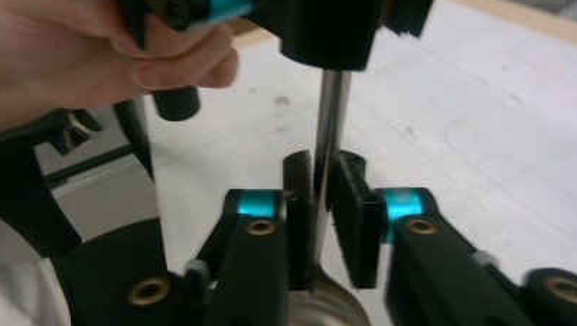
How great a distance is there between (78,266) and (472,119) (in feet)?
1.493

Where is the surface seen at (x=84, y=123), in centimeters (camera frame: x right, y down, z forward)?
(-104.1, -20.2, 158.4)

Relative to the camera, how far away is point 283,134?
34.8 cm

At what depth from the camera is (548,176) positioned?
0.831 feet

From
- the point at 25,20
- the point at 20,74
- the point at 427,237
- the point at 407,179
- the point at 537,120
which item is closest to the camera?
the point at 427,237

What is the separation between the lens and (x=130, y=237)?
1.254ft

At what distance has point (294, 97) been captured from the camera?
39.4 centimetres

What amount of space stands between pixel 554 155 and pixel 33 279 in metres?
0.519

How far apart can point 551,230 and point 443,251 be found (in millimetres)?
229

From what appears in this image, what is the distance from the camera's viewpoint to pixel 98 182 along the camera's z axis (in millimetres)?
1320

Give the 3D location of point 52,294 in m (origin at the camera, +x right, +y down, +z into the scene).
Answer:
(-0.246, 0.138, 0.321)

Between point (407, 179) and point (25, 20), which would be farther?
point (407, 179)

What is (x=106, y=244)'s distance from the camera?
37.8 centimetres

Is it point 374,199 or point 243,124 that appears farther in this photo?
point 243,124

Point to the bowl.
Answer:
(329,315)

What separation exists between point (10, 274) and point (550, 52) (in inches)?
25.47

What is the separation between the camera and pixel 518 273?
20.7cm

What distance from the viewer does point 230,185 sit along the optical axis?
0.309 meters

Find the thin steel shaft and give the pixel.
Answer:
[329,114]
